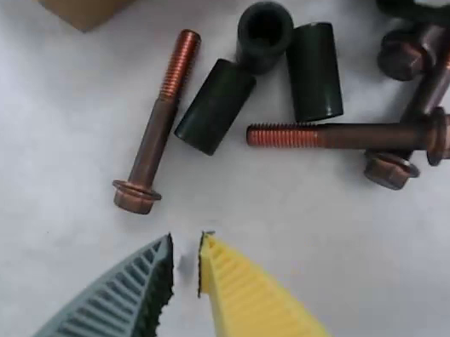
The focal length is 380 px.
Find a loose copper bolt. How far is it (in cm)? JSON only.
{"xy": [157, 128], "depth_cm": 15.1}
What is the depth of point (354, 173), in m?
0.15
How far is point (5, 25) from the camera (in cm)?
16.2
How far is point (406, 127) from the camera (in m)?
0.14
